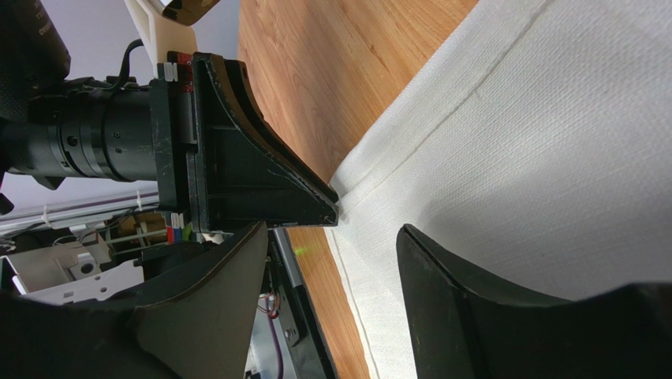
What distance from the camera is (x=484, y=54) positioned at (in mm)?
117

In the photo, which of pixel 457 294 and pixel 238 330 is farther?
pixel 238 330

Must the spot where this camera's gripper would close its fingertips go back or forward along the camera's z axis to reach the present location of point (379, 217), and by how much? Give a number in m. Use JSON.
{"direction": "forward", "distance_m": 0.043}

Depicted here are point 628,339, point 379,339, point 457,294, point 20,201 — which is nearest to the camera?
point 628,339

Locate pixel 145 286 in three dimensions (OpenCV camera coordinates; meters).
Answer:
(-0.044, 0.023, 0.079)

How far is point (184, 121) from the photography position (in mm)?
184

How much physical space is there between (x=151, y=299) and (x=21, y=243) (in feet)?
2.80

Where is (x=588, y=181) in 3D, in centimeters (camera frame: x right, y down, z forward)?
(7.2, -0.1, 9.4)

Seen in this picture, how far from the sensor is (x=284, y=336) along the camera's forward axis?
0.46m

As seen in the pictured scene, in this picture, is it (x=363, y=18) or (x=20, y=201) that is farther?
(x=20, y=201)

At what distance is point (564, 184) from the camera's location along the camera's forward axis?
100mm

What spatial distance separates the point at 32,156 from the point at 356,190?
0.19 metres

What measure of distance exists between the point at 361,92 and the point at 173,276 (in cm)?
14.3

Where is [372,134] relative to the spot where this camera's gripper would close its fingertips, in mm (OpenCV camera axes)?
(23, -46, 33)

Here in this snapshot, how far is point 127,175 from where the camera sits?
201 millimetres

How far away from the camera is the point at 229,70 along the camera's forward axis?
0.22 meters

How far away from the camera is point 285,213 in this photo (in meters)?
0.21

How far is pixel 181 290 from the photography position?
74 mm

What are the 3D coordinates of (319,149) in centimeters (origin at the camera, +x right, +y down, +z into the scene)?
(-1.0, -2.9, 26.2)

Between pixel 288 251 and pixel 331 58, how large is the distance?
0.783ft

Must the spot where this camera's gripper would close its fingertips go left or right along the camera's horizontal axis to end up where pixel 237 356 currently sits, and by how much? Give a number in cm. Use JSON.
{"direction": "left", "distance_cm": 2.8}

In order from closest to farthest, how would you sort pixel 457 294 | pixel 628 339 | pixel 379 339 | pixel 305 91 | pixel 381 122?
pixel 628 339, pixel 457 294, pixel 381 122, pixel 379 339, pixel 305 91

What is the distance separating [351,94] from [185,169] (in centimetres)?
10.6

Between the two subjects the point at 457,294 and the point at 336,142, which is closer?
the point at 457,294

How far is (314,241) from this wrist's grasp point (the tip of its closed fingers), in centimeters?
16.4

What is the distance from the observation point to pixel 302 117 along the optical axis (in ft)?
0.93
